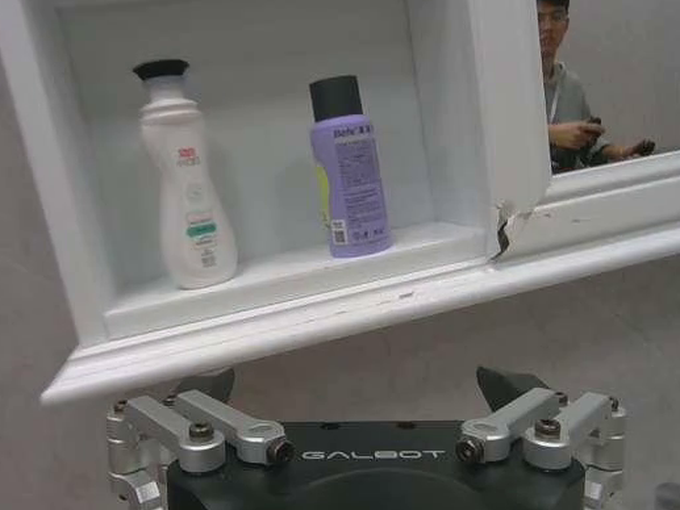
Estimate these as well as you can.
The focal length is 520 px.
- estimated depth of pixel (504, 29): 33 centimetres
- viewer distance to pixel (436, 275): 35 centimetres
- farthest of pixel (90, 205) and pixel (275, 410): pixel (275, 410)
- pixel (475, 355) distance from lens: 48 centimetres
